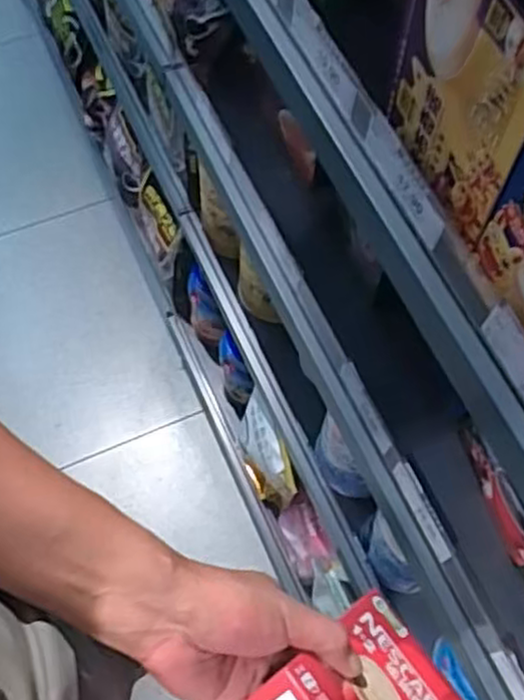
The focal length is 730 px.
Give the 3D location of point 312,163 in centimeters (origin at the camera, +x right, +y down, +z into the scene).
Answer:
(5.7, -20.8, 82.4)

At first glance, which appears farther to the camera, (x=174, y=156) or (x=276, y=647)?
(x=174, y=156)

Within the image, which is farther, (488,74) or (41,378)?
(41,378)

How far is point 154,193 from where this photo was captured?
4.419 feet

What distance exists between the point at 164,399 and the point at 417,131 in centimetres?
110.6

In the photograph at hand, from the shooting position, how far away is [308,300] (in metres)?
0.792

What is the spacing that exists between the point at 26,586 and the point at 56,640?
1.33 inches

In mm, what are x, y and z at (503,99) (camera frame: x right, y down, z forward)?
(125, -129, 377)

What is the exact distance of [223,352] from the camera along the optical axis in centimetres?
129.0

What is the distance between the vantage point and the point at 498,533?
69.1 cm

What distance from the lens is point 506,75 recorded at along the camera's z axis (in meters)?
0.366

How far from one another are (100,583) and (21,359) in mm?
1301

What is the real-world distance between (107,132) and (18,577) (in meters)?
1.276

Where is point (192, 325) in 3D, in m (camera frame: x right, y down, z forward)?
(-0.132, -0.046, 1.403)

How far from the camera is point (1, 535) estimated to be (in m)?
0.372

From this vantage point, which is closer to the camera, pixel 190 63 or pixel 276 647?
pixel 276 647

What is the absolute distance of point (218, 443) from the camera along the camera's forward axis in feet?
4.714

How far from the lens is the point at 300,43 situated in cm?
56.1

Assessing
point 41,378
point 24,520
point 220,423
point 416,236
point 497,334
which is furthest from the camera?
point 41,378

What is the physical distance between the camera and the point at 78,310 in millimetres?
1608

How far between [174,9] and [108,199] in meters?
0.804

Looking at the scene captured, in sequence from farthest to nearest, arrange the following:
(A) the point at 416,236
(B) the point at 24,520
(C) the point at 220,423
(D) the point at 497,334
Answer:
1. (C) the point at 220,423
2. (A) the point at 416,236
3. (D) the point at 497,334
4. (B) the point at 24,520

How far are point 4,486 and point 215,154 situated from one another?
1.965 feet
